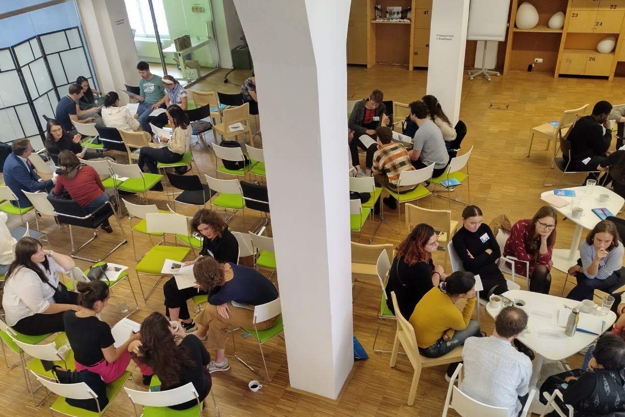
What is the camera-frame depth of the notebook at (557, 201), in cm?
540.6
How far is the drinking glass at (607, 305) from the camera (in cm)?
400.4
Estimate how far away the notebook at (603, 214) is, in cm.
517.6
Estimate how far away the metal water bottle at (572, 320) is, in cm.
383.4
